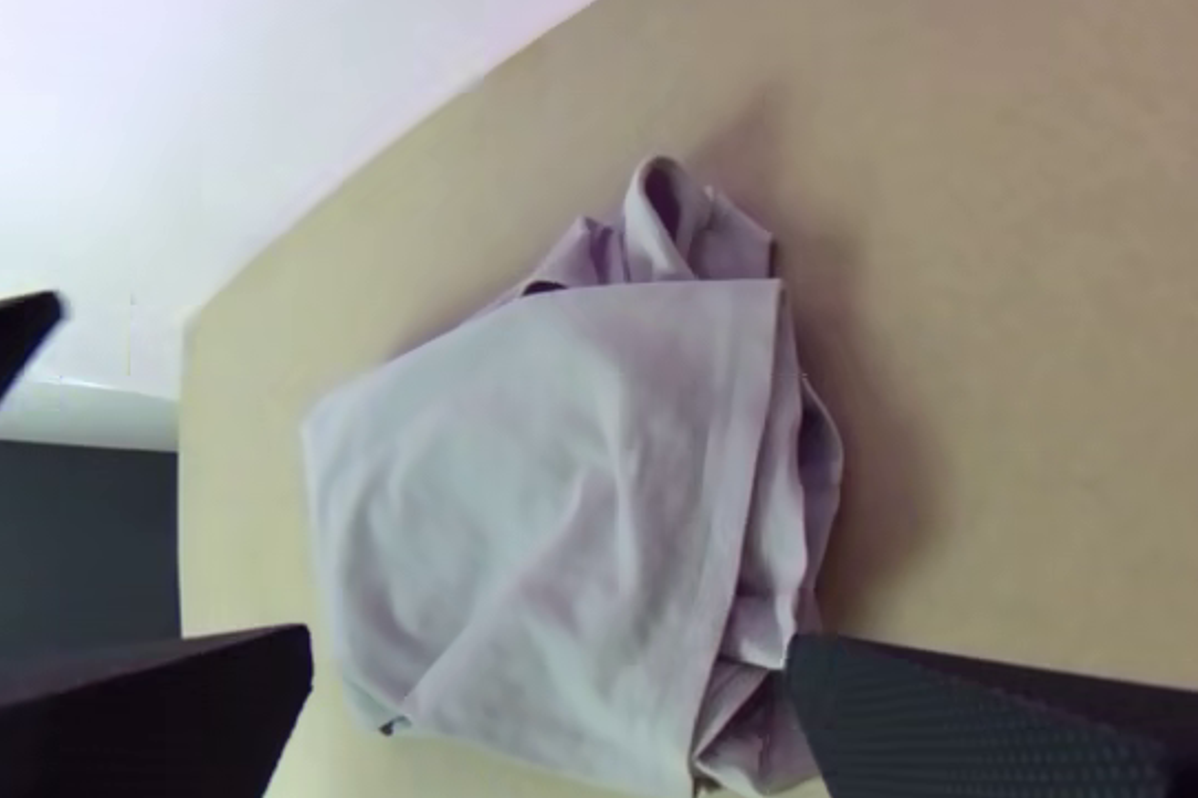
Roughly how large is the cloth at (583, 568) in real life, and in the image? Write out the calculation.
Actual size: about 21.1 cm
Opposite edges: (554, 249), (603, 784)
Size in the image = sqrt((603 - 554)^2 + (784 - 249)^2) = 537 px
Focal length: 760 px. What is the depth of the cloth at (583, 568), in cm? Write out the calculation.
Distance from the camera = focal length * actual size / size in the image = 760 * 21.1 / 537 = 29.9 cm
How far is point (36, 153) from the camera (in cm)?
43.5
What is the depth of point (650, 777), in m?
0.25
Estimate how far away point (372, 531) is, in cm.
37.4
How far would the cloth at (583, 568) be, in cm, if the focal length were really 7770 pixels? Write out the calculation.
Distance from the camera = focal length * actual size / size in the image = 7770 * 21.1 / 537 = 305.3 cm
